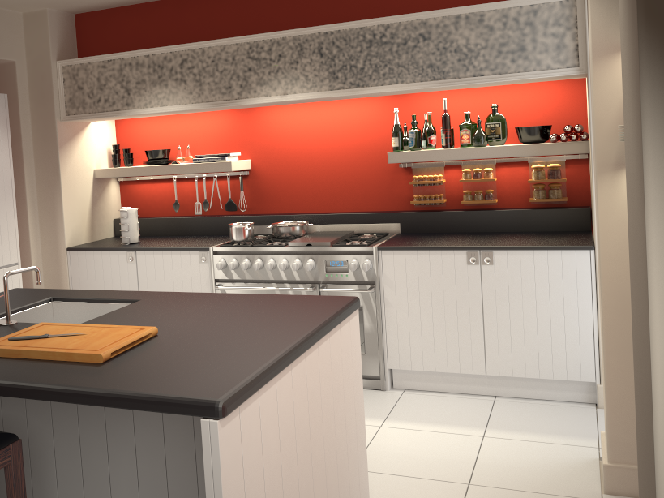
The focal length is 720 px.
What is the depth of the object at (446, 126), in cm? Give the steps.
Edges: (445, 98), (448, 148)
Real size ~ 37.0 cm
Size in pixels = sqrt((448 - 445)**2 + (148 - 98)**2) = 50 px
Depth = focal length * real size / size in pixels = 720 * 37.0 / 50 = 532.8 cm
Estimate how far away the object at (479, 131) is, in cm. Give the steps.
Edges: (478, 115), (479, 146)
Real size ~ 22.2 cm
Size in pixels = sqrt((479 - 478)**2 + (146 - 115)**2) = 31 px
Depth = focal length * real size / size in pixels = 720 * 22.2 / 31 = 515.6 cm
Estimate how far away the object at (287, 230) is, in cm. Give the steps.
Edges: (271, 226), (308, 225)
Real size ~ 29.9 cm
Size in pixels = sqrt((308 - 271)**2 + (226 - 225)**2) = 37 px
Depth = focal length * real size / size in pixels = 720 * 29.9 / 37 = 581.8 cm
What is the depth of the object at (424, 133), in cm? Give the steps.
Edges: (425, 112), (424, 149)
Real size ~ 27.7 cm
Size in pixels = sqrt((425 - 424)**2 + (149 - 112)**2) = 37 px
Depth = focal length * real size / size in pixels = 720 * 27.7 / 37 = 539.0 cm
